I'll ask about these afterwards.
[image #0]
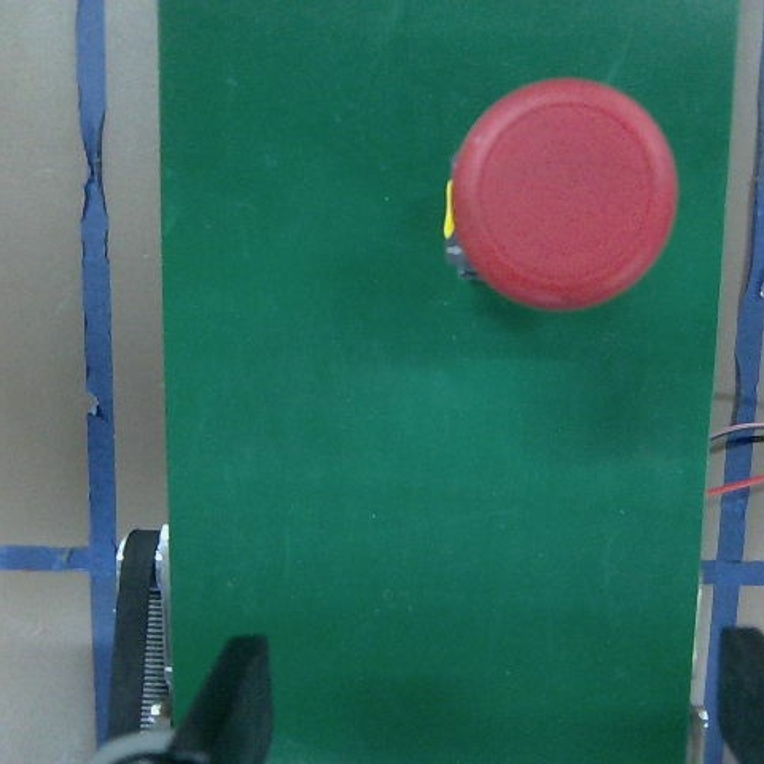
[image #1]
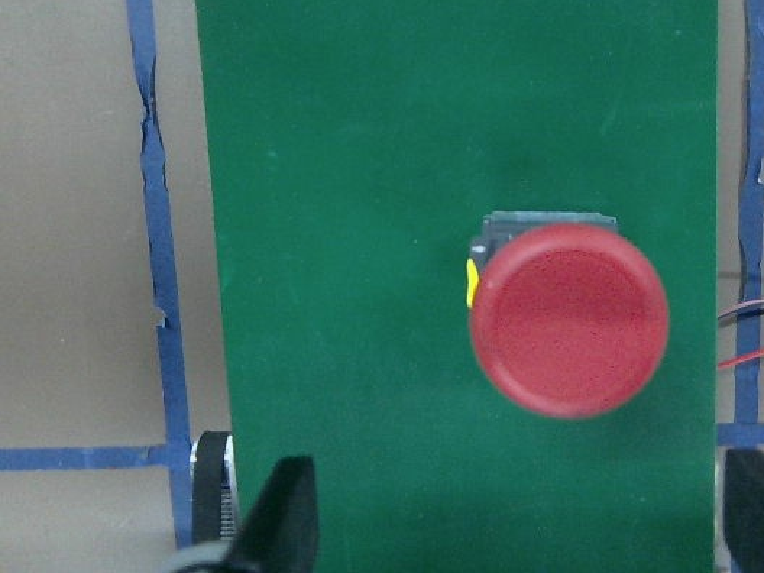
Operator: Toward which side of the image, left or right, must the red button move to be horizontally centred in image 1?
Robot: left
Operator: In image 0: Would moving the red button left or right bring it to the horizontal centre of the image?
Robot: left
